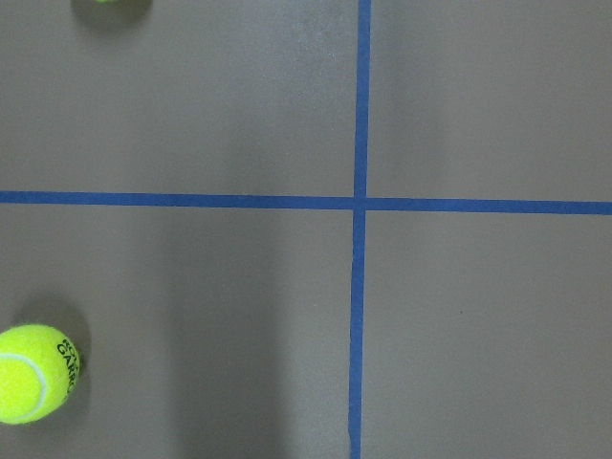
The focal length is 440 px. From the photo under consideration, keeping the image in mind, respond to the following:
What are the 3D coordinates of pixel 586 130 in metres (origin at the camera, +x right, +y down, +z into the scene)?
(0.226, -0.079, 0.355)

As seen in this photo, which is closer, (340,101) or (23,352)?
(23,352)

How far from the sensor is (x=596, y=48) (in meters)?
0.36

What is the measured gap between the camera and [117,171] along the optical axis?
0.36m

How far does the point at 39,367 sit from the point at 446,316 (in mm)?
302

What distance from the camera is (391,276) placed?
14.03 inches

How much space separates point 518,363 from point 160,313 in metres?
0.29

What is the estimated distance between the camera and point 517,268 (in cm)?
35.4

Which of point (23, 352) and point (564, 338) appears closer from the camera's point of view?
point (23, 352)

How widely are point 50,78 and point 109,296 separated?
0.615ft

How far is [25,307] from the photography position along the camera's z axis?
362 millimetres

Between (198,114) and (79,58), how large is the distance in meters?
0.11

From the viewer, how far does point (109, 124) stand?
36.3cm

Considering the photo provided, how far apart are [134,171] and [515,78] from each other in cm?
32.0

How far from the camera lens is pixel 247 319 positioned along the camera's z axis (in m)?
0.36

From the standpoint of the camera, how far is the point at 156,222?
14.20 inches

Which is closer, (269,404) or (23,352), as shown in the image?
(23,352)

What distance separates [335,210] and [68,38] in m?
0.26

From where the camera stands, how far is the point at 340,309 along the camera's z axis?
0.36 m

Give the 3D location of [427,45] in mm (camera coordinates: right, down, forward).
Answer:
(99, -149, 359)

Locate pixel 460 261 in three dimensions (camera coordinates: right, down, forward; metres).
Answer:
(0.124, 0.027, 0.355)
